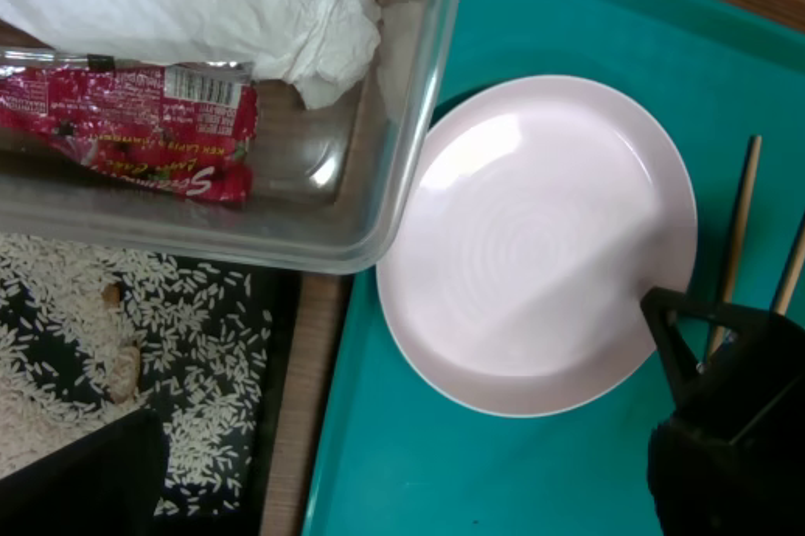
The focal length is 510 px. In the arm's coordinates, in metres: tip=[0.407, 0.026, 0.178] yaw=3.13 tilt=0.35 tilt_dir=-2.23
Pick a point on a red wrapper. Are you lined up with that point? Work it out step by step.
Red wrapper: at (151, 123)
Where the gripper would land: (334, 264)
Error right in the picture ~ -0.083 m
Error up in the picture ~ 0.069 m
Picture right, in the arm's axes = (cos(yaw), sin(yaw)) = (cos(3.13), sin(3.13)) = (-1.000, 0.012)
Picture up, in the arm's axes = (-sin(yaw), cos(yaw)) = (-0.012, -1.000)
Move = error right * picture right + error up * picture up = -0.083 * (-1.000, 0.012) + 0.069 * (-0.012, -1.000) = (0.082, -0.070) m
Target = tip + move = (0.407, 0.026) + (0.082, -0.070) = (0.489, -0.044) m
Length of the move = sqrt(0.082**2 + (-0.070)**2) = 0.108 m
Lined up (within 0.02 m)? 0.108 >= 0.02, so no
